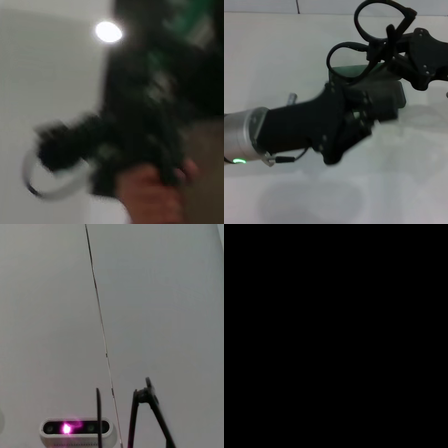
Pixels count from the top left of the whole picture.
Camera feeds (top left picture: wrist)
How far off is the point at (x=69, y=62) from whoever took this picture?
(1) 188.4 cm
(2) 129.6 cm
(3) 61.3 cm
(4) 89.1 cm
(1) 188.4 cm
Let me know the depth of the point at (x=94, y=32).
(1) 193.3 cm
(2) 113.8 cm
(1) 193.3 cm
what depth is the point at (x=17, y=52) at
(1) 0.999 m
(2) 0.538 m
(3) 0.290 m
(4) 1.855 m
(4) 1.855 m
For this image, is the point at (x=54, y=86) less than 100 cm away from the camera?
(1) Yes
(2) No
(2) No
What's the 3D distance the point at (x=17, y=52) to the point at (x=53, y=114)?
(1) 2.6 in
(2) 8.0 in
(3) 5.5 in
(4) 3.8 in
(2) 8.0 in
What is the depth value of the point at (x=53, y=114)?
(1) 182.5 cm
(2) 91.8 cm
(1) 182.5 cm
